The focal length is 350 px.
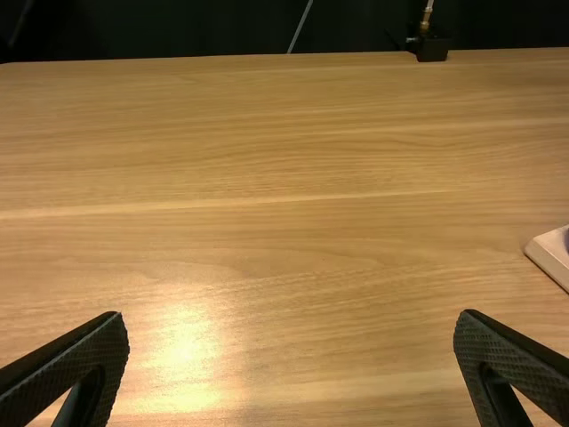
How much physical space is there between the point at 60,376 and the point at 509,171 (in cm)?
39.0

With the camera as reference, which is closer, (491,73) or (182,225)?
(182,225)

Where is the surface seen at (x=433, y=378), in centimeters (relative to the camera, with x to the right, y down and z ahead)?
(8.4, 9.6, 19.9)

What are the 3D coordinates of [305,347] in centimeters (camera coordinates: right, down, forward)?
(1.1, 8.3, 21.3)

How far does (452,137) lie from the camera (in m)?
0.387

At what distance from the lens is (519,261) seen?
262 millimetres

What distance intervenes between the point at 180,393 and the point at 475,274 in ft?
0.700

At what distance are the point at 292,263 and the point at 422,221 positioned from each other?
118mm

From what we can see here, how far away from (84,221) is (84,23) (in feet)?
1.414

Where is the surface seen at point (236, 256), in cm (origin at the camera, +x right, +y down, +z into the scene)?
(-3.8, 3.4, 26.4)

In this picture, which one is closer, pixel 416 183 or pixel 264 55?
pixel 416 183

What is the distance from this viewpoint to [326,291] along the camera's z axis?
0.795 feet

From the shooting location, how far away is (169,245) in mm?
272

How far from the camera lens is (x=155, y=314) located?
22.9cm

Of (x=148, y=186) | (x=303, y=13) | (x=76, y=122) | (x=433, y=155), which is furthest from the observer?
(x=303, y=13)

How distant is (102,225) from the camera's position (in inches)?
11.31

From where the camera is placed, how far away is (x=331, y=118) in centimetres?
41.4

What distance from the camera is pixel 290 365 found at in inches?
8.07

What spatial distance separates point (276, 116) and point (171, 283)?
247mm

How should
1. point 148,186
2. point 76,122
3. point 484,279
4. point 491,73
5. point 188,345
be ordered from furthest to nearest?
point 491,73 > point 76,122 > point 148,186 > point 484,279 > point 188,345

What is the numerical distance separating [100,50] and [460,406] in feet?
2.209

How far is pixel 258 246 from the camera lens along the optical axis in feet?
0.891
